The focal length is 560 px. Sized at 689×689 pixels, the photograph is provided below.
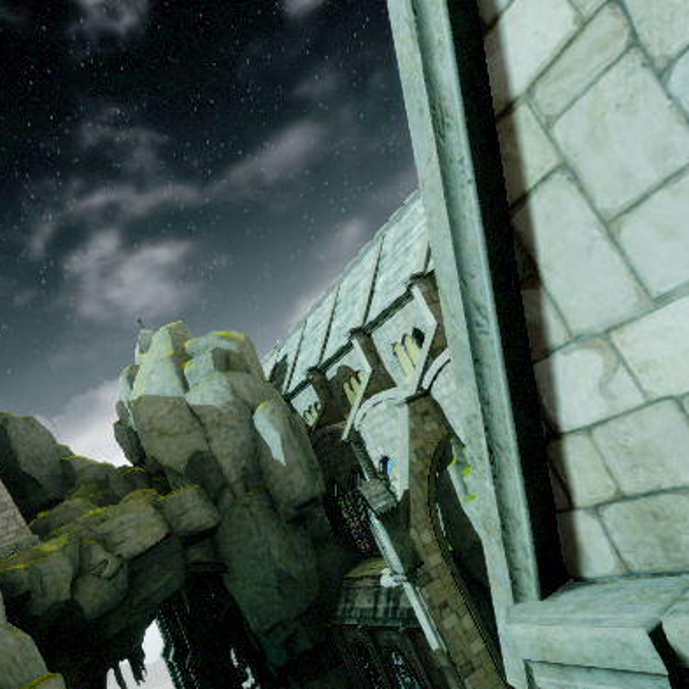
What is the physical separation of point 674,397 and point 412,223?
3047 cm

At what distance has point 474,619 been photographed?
20.7 meters

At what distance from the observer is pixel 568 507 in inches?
106

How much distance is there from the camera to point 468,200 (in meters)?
2.47

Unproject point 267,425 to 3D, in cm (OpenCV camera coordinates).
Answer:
(-402, 417, 2827)

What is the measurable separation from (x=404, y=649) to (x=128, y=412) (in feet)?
83.0

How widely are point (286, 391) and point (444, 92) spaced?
39.7 m

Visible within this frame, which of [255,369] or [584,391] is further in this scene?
[255,369]

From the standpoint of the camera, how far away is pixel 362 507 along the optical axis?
21.2 m

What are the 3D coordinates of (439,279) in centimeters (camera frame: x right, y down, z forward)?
(43, -29, 266)

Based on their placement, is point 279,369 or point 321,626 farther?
point 279,369

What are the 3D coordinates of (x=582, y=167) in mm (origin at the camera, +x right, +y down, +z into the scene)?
(896, -668, 2246)

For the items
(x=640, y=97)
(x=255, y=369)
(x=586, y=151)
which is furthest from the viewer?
(x=255, y=369)

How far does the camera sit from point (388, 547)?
68.3 feet

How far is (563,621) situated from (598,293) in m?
1.36

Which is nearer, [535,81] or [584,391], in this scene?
[535,81]

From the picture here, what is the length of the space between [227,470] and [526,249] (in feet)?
90.4

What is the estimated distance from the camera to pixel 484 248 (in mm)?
2459

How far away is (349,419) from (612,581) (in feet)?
88.5

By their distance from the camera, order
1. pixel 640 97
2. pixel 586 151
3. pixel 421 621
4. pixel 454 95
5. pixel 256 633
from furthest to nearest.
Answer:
pixel 256 633 → pixel 421 621 → pixel 454 95 → pixel 586 151 → pixel 640 97

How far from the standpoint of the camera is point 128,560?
81.7 feet

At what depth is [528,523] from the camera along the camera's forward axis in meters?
2.64

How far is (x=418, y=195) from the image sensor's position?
32394mm
